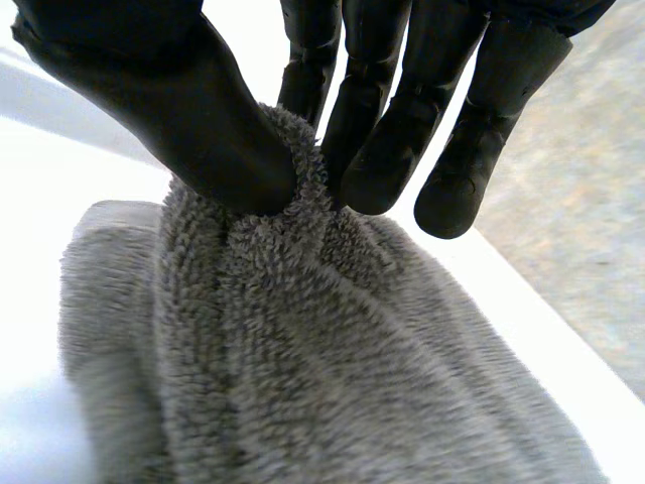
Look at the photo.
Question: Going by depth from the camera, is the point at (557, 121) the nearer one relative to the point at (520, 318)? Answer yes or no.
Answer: no

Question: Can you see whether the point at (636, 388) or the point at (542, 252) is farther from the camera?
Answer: the point at (542, 252)

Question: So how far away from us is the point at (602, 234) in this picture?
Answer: ~59.0 cm

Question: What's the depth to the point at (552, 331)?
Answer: ~53.9 cm

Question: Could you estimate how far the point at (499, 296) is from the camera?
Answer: ~53.9 cm

